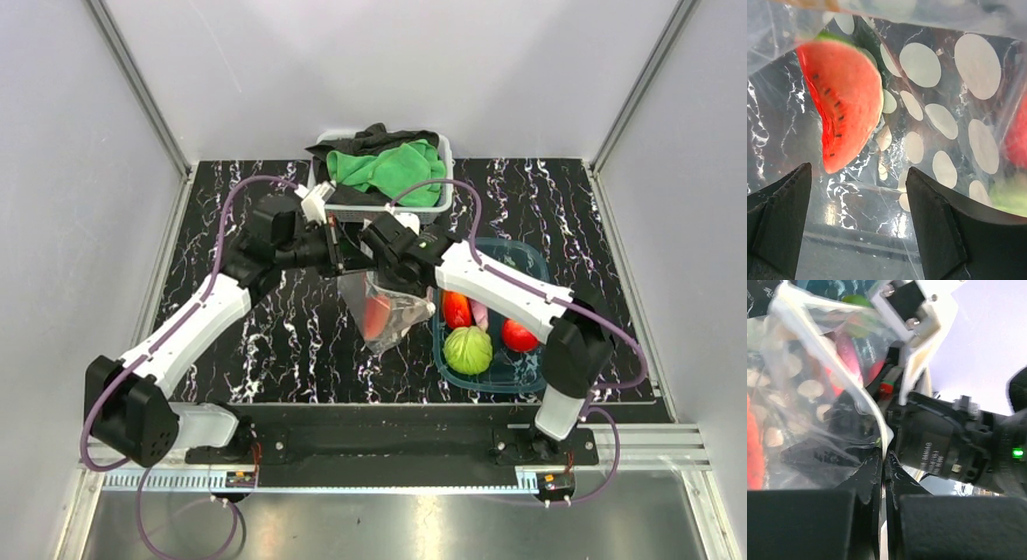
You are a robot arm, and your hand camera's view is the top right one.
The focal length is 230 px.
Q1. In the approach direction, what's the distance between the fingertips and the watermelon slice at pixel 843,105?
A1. 7.9 cm.

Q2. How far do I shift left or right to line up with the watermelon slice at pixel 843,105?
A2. 1.3 cm left.

